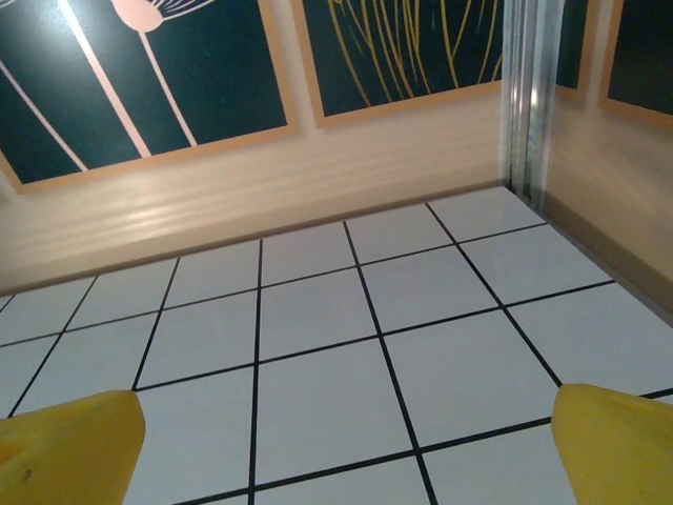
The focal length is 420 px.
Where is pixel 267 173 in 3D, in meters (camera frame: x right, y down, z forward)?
(-0.081, -0.099, 0.494)

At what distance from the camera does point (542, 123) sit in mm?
470

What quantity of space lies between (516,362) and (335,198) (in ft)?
0.995

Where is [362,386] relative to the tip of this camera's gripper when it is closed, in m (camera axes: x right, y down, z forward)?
(0.016, 0.056, 0.197)

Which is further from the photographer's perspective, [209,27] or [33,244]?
[33,244]

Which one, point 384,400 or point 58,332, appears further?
point 58,332

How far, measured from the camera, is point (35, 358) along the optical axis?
0.380m

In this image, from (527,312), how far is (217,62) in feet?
1.255

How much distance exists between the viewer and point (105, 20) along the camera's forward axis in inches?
15.71

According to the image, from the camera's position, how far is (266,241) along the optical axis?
19.08 inches

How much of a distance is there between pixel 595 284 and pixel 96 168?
0.513m

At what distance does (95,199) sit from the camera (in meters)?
0.482

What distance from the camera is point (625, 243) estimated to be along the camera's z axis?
0.389m

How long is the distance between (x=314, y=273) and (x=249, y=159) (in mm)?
166

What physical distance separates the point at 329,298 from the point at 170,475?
18.4 cm

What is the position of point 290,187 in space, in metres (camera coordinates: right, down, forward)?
(-0.055, -0.084, 0.506)

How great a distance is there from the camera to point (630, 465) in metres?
0.069

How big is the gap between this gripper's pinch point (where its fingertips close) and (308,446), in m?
0.187

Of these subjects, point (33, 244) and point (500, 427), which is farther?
point (33, 244)

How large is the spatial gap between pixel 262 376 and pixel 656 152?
1.194ft

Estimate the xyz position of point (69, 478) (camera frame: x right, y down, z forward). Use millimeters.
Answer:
(-46, 38, 70)

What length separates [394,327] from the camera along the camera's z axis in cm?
33.2

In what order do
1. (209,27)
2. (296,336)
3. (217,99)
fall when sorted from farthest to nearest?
(217,99), (209,27), (296,336)

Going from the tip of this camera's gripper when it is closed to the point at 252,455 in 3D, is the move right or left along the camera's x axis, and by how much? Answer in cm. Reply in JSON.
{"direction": "left", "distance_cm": 5.5}

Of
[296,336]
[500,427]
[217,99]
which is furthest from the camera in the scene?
[217,99]

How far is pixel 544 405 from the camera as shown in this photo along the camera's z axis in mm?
254

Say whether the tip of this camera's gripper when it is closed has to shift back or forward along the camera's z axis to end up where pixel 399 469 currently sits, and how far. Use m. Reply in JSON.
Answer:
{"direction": "forward", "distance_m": 0.144}
